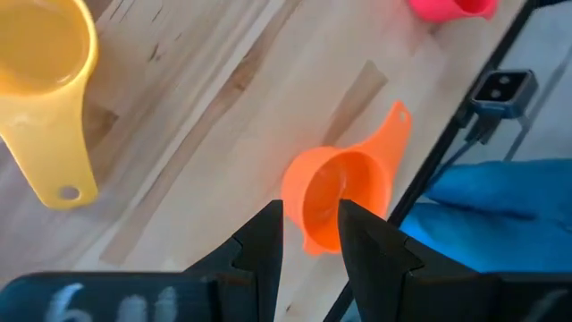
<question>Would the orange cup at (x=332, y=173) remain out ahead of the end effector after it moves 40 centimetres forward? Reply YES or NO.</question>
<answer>NO</answer>
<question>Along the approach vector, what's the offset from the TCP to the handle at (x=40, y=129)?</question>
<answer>5.6 centimetres</answer>
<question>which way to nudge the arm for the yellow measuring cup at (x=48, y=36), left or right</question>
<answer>Left</answer>
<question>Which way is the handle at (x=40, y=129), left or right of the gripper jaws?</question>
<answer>Left</answer>
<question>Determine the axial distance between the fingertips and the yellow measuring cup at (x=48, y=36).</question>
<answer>9.7 centimetres</answer>
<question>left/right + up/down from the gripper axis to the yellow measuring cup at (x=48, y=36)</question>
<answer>15.9 centimetres left, then 6.9 centimetres up</answer>
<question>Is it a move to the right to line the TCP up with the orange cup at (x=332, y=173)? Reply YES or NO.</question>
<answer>YES</answer>
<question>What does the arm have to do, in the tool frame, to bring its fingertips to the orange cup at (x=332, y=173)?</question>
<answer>3.1 centimetres right, then 4.6 centimetres down, then 15.5 centimetres forward</answer>
